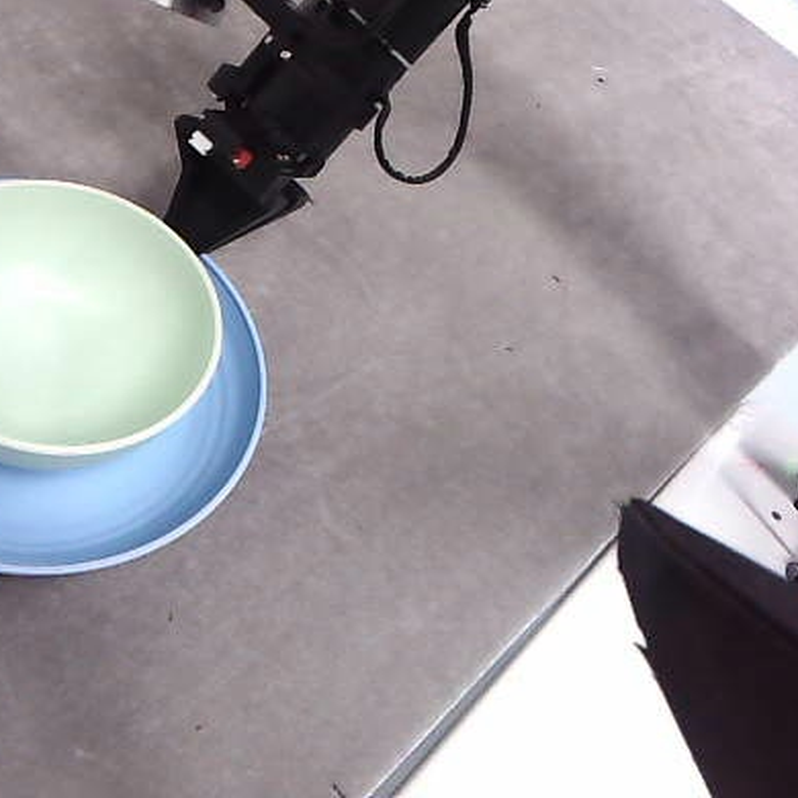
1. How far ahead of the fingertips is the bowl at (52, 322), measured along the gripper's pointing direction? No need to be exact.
The approach depth from the fingertips to the bowl is about 300 mm.
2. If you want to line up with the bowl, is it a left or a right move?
To reach the bowl, the hand has to go left.
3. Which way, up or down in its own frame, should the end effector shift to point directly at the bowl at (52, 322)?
In the end effector's frame, the vertical direction toward the bowl at (52, 322) is down.
